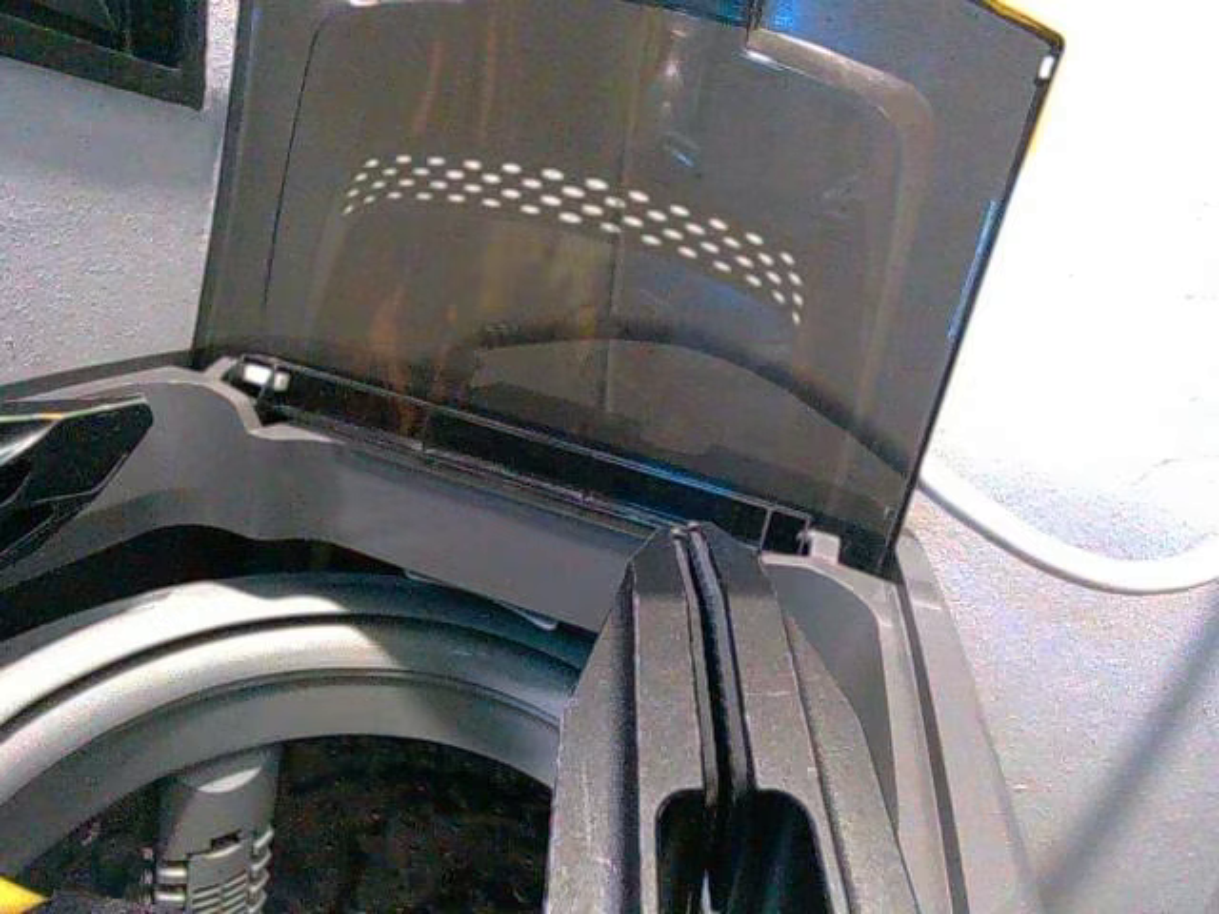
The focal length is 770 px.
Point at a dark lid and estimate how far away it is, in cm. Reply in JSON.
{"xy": [675, 242], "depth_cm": 40.2}
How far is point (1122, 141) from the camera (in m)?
0.513
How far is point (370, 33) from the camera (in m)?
0.417
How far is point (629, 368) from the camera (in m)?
0.420
